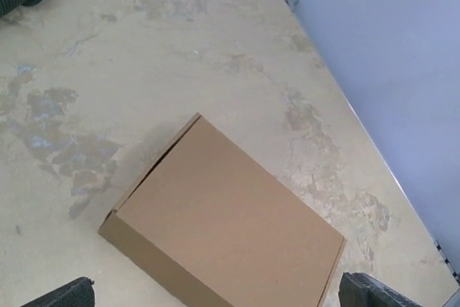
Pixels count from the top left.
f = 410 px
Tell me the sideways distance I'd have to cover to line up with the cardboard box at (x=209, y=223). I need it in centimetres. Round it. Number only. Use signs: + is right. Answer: -3
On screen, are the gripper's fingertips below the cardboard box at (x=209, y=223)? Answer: yes
